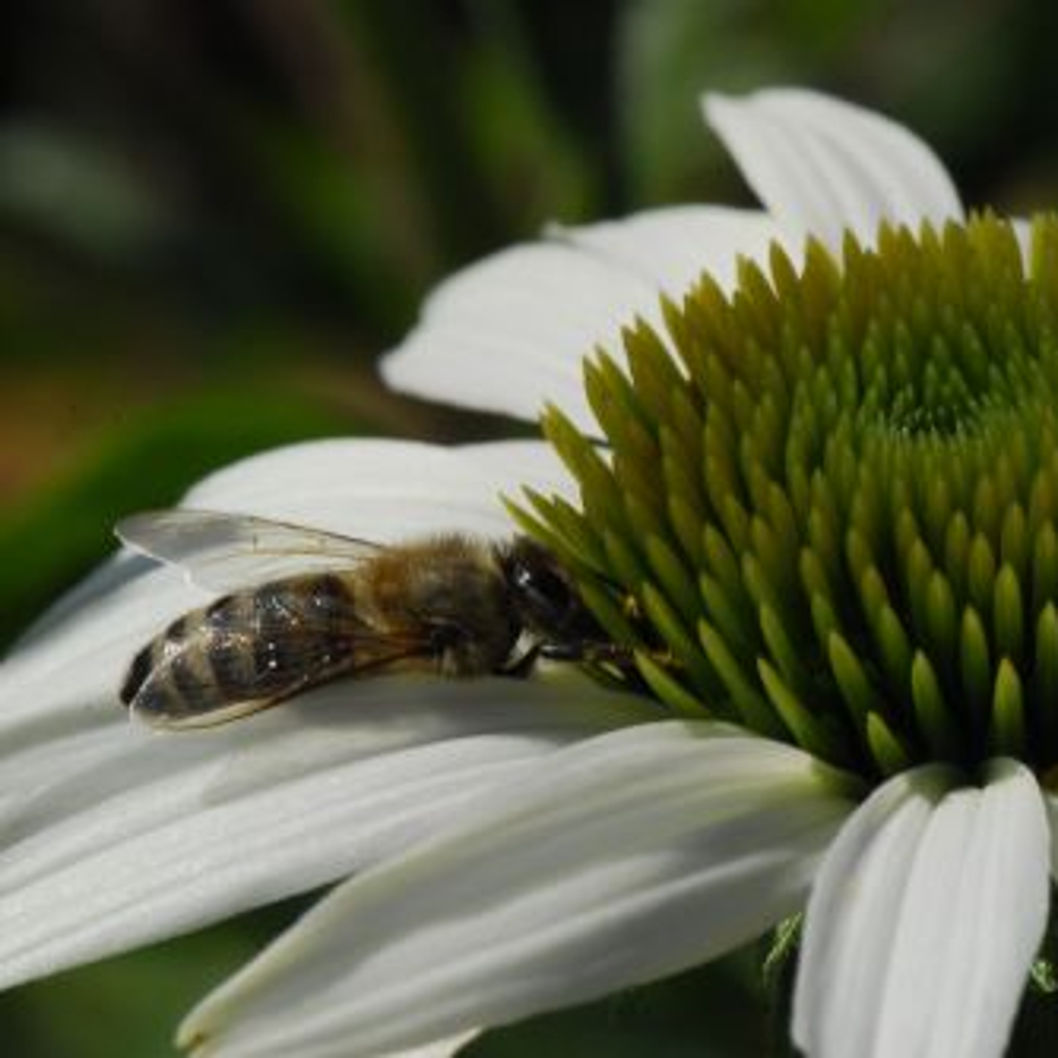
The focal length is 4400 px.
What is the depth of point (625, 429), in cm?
12.6
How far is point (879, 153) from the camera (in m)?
0.149
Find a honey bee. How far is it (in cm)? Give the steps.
Position in the image: (343, 612)
Edge pixels: (140, 650), (628, 650)
Size in the image = 628 − 140 = 488 px
Real size ≈ 1.3 cm
Distance from the camera = focal length × real size ÷ size in the image = 4400 × 1.3 ÷ 488 = 11.7 cm
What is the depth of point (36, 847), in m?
0.118
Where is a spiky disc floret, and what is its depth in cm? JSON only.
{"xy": [945, 489], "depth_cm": 12.1}
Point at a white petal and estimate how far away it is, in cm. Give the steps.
Position in the image: (562, 308)
Edge pixels: (391, 384), (761, 213)
Size in the image = √((761 − 391)² + (384 − 213)²) = 408 px
Real size ≈ 1.4 cm
Distance from the camera = focal length × real size ÷ size in the image = 4400 × 1.4 ÷ 408 = 15.1 cm
